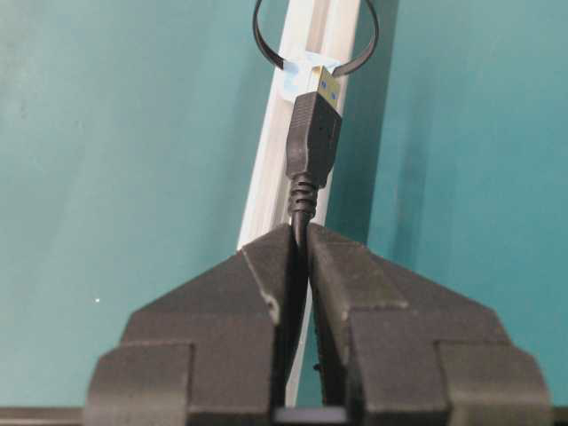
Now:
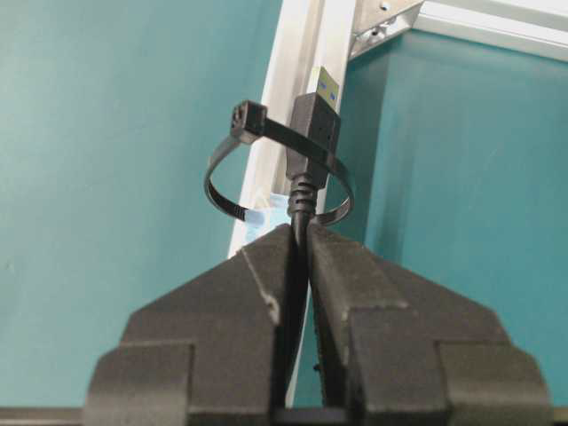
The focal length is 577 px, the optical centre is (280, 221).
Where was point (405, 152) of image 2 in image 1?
[419, 38]
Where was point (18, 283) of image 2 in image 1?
[86, 138]
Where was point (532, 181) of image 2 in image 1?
[533, 64]
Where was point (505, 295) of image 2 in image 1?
[508, 156]
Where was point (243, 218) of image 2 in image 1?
[282, 67]
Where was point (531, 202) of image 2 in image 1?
[531, 81]
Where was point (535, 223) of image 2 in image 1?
[535, 98]
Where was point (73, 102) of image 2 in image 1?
out of view
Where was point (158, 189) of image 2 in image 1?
[203, 65]
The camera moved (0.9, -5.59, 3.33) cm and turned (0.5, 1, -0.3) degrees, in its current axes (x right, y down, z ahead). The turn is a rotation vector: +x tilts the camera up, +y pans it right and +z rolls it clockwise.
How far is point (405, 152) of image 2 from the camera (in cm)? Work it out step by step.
Match in image 1: (419, 38)
Lens distortion: small
Corrected for the turn = (419, 38) rotated by (-0.5, -1, 0.3) degrees = (409, 45)
Disparity in y = 45 - 152 = -107 px
Pixels from centre = 45 - 221 = -176 px
Depth = (focal length · move down - pixels from centre · move ahead) / disparity = (577 · (-5.59) - (-176) · 3.33) / (-107) = (-3225.43 - (-586.08)) / (-107) = -2639.35 / (-107) = 24.7 cm
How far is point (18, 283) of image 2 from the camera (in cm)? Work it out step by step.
Match in image 1: (86, 138)
Lens distortion: small
Corrected for the turn = (86, 138) rotated by (-0.5, -1, 0.3) degrees = (75, 142)
Disparity in y = 142 - 283 = -141 px
Pixels from centre = 142 - 221 = -79 px
Depth = (focal length · move down - pixels from centre · move ahead) / disparity = (577 · (-5.59) - (-79) · 3.33) / (-141) = (-3225.43 - (-263.07)) / (-141) = -2962.36 / (-141) = 21.0 cm
